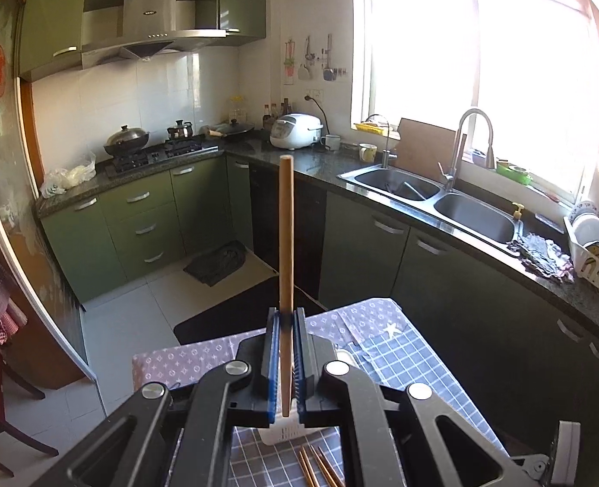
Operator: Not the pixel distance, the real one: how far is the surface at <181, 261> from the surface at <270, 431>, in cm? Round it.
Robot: 178 centimetres
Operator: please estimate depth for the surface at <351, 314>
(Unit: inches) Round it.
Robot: 23 inches
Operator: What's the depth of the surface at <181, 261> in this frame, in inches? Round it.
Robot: 73 inches
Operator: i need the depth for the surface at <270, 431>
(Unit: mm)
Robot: 283 millimetres
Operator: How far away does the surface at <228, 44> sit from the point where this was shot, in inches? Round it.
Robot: 67 inches
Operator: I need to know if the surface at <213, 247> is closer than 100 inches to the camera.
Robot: Yep
